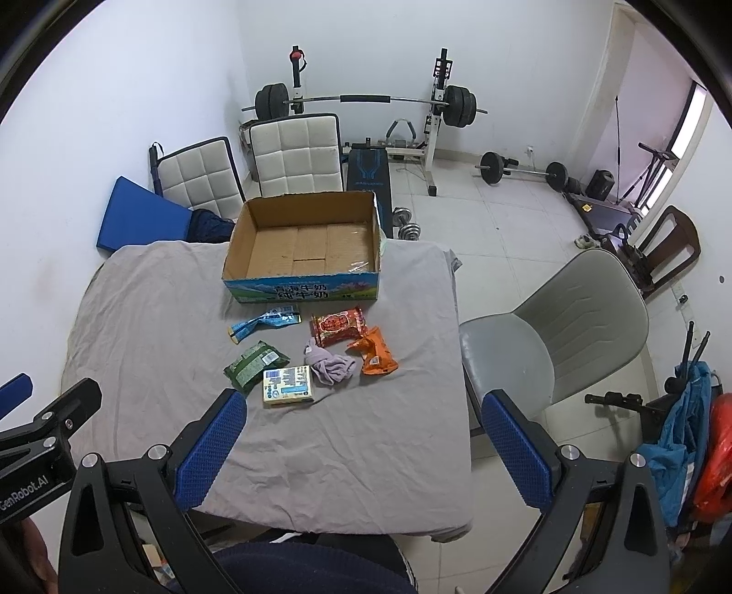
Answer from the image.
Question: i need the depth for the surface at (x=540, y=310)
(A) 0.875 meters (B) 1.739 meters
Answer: (A) 0.875 meters

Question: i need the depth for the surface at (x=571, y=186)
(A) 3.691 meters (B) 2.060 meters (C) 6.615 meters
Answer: (B) 2.060 meters

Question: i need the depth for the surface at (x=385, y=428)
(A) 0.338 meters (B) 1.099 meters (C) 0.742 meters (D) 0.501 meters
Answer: (D) 0.501 meters

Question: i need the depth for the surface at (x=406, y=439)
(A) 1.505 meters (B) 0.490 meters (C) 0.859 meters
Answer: (B) 0.490 meters

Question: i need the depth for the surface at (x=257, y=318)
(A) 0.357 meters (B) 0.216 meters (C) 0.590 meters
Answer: (C) 0.590 meters

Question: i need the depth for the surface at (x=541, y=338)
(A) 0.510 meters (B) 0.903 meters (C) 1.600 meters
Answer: (B) 0.903 meters

